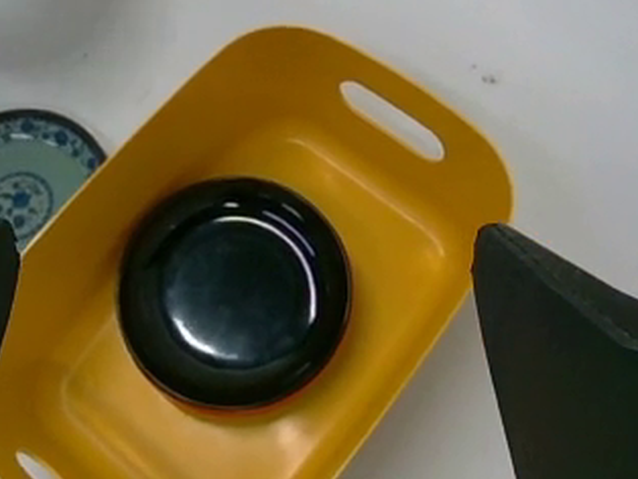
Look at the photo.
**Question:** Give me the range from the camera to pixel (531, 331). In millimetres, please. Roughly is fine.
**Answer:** 121 mm

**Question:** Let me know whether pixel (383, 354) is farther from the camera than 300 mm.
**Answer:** yes

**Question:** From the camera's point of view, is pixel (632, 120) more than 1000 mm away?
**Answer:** no

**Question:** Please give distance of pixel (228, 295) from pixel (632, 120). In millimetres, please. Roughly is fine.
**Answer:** 326 mm

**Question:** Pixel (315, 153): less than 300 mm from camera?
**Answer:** no

